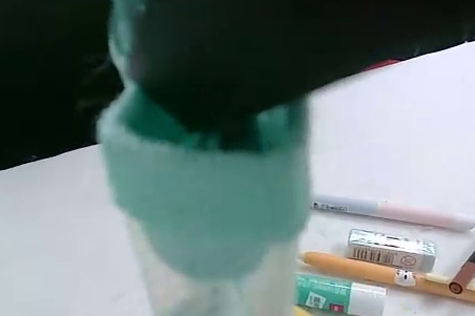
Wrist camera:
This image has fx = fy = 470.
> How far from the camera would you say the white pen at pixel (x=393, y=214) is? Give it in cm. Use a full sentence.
From the lens, the white pen at pixel (x=393, y=214) is about 37.0 cm away.
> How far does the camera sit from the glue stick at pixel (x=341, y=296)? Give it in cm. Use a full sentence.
From where the picture was taken, the glue stick at pixel (x=341, y=296) is about 29.6 cm away.
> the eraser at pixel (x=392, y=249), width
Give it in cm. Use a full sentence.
The span of the eraser at pixel (x=392, y=249) from edge to edge is 2.1 cm.
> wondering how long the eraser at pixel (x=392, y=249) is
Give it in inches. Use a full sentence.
Lengthwise, the eraser at pixel (x=392, y=249) comes in at around 2.4 in.
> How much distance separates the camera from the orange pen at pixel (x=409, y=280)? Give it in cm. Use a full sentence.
The camera is separated from the orange pen at pixel (x=409, y=280) by 31.7 cm.
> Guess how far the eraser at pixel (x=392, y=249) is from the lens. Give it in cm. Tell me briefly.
The depth of the eraser at pixel (x=392, y=249) is 32.8 cm.
